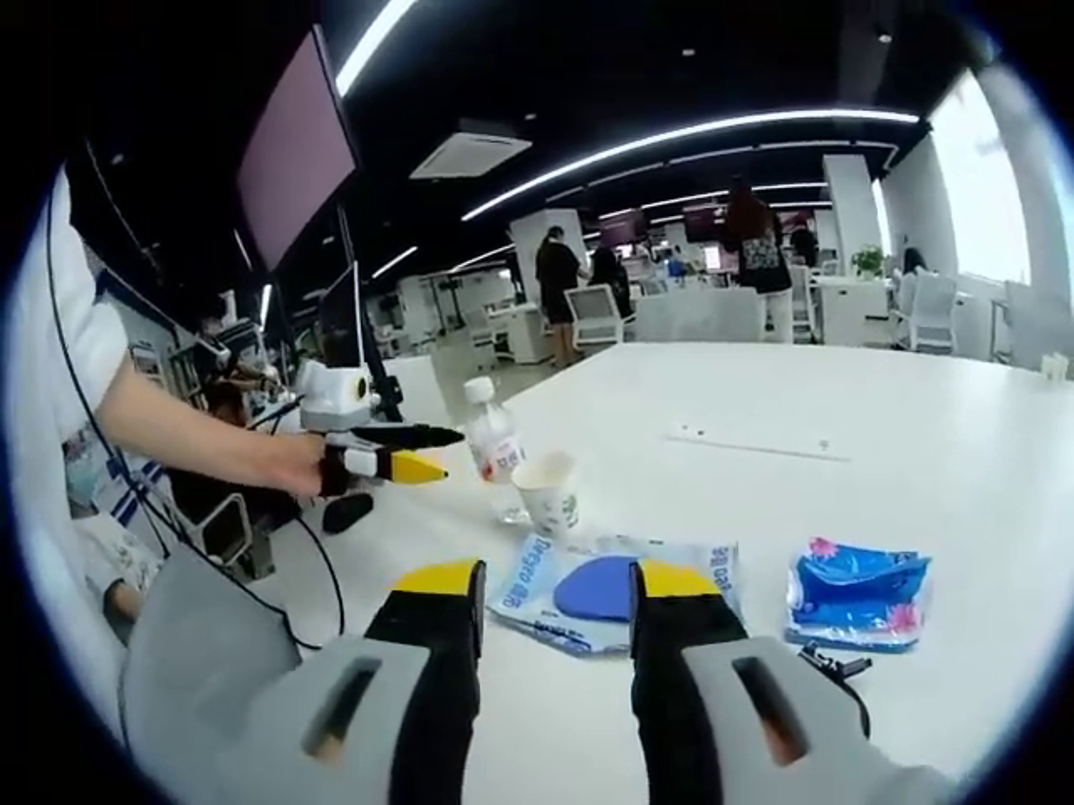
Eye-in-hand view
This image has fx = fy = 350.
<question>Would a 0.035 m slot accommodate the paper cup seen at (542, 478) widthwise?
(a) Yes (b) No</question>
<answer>(b)</answer>
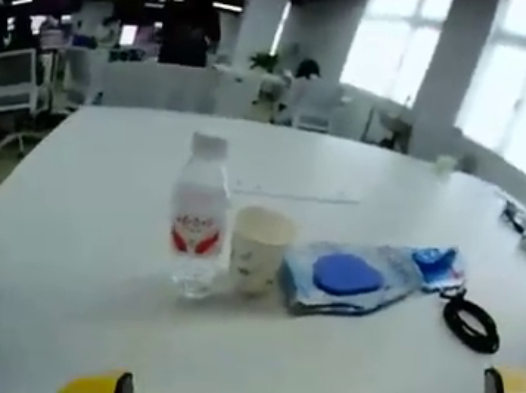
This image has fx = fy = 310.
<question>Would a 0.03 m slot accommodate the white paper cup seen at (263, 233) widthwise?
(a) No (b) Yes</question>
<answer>(a)</answer>
